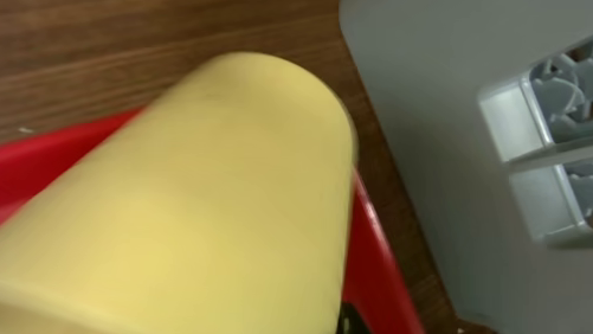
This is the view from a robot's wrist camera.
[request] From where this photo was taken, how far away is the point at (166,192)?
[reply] 7.3 cm
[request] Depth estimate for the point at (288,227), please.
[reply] 8.0 cm
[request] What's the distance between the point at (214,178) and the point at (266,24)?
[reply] 11.4 cm
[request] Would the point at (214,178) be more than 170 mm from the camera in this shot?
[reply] no
